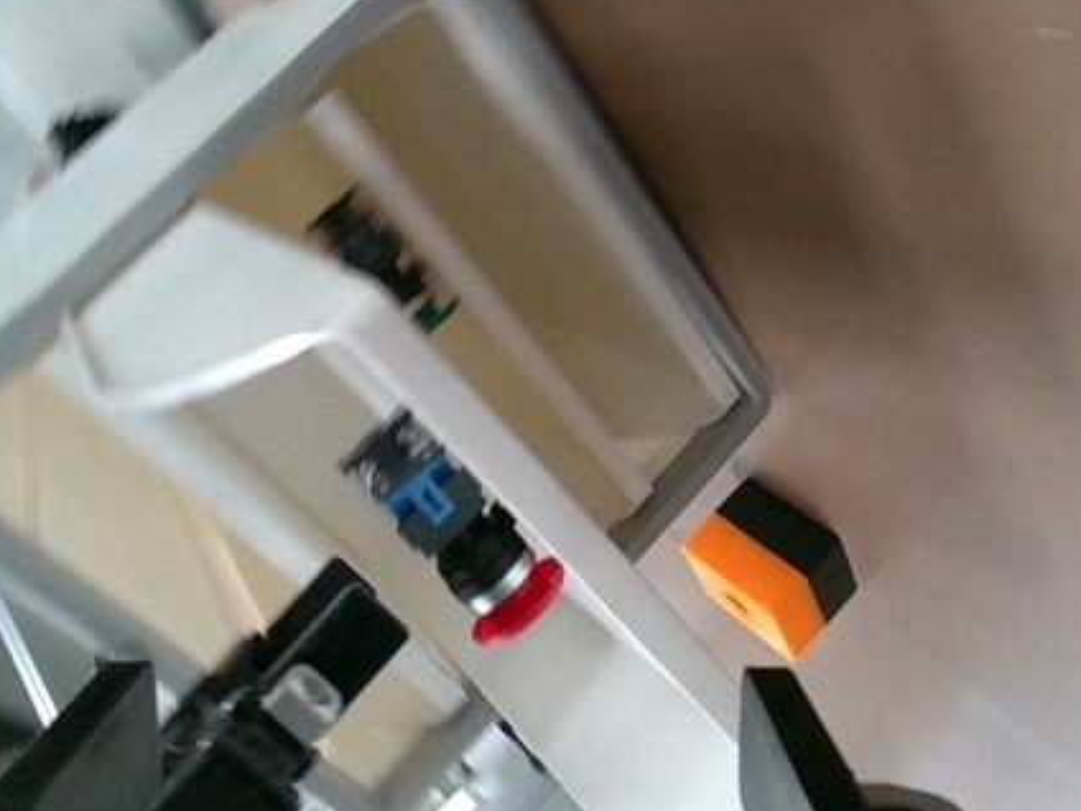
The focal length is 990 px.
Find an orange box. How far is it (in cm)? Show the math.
Position in the image: (768, 564)
Endpoints: (713, 513), (832, 617)
Size in pixels = sqrt((832 - 713)**2 + (617 - 513)**2) = 158 px
Physical size ~ 9.7 cm
Distance = focal length * physical size / size in pixels = 990 * 9.7 / 158 = 60.8 cm
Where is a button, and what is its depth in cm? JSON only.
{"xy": [475, 544], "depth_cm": 32.2}
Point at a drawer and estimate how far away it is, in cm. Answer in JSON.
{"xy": [582, 564], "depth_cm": 26.1}
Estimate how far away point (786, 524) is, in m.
0.608
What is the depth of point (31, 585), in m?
0.358
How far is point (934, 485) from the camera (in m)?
0.437
